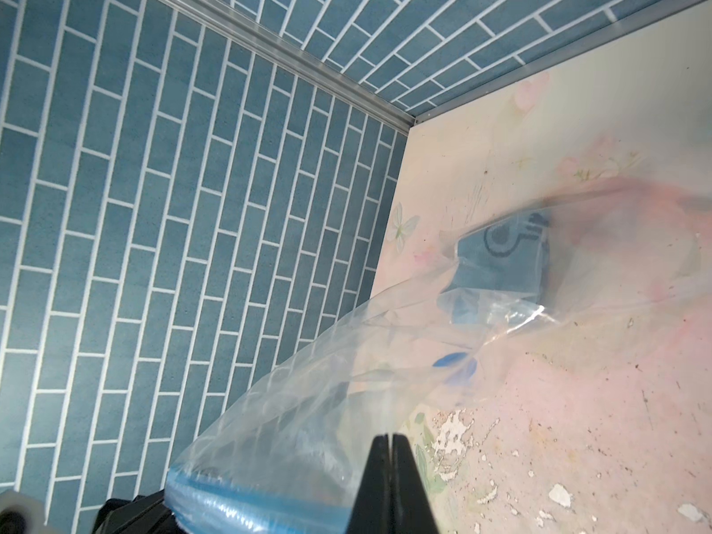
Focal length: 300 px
- Which is closer to the camera if you compare point <294, 191> and point <604, 18>? Answer in JSON.
- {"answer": "point <604, 18>"}
- Estimate depth: point <297, 319>. Answer in cm. Answer in JSON.
- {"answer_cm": 69.0}
- Work out how far point <294, 191> is from point <297, 319>. Answer in cm. Answer in JSON.
- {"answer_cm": 26.1}
- point <83, 177> vs point <301, 251>, which is further away
Answer in JSON.
- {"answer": "point <301, 251>"}
- Is point <75, 510> less than 99 cm out from the lens? Answer in JSON.
- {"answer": true}
- what depth is point <61, 42> at
Answer in cm. Answer in JSON.
- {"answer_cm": 48.4}
